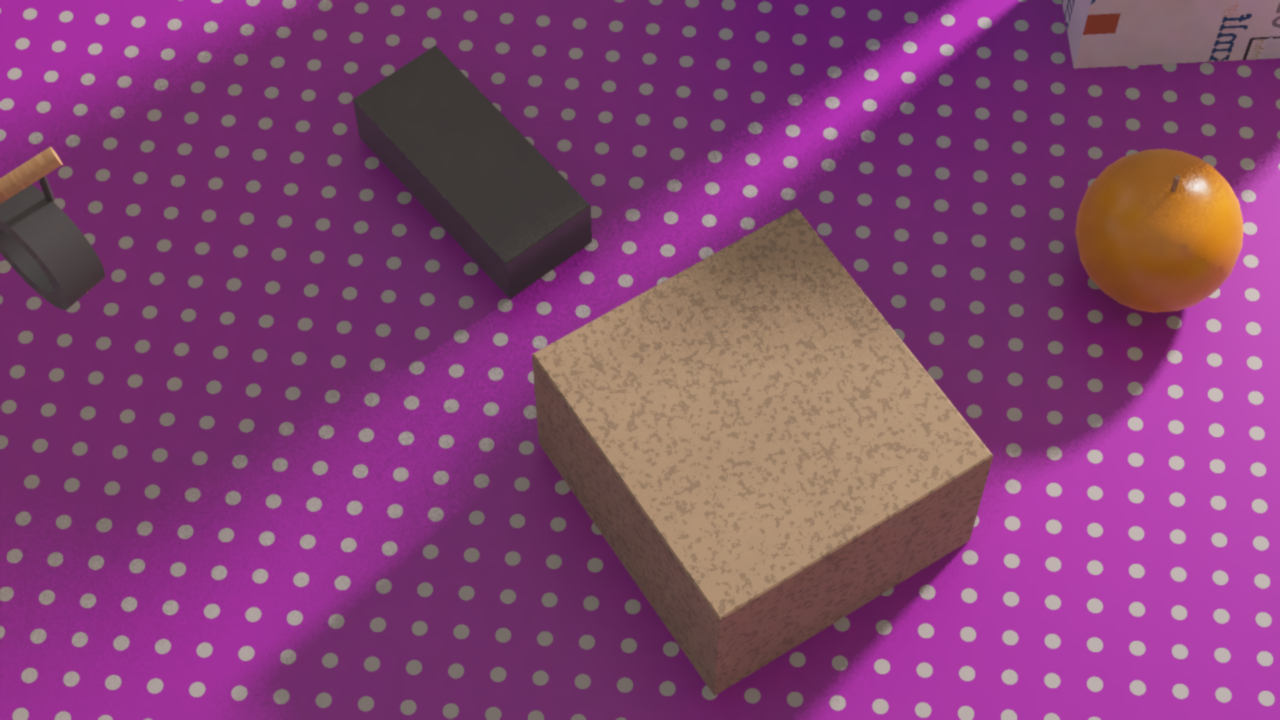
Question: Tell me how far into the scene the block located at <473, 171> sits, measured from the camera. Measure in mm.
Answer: 1145

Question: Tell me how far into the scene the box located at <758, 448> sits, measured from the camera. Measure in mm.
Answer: 1017

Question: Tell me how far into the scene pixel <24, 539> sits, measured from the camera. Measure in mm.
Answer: 1091

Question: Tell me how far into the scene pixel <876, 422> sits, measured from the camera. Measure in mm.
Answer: 1023

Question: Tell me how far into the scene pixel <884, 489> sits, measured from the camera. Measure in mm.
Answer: 1008

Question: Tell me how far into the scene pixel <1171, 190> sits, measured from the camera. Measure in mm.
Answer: 1096

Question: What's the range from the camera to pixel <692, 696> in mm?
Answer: 1055

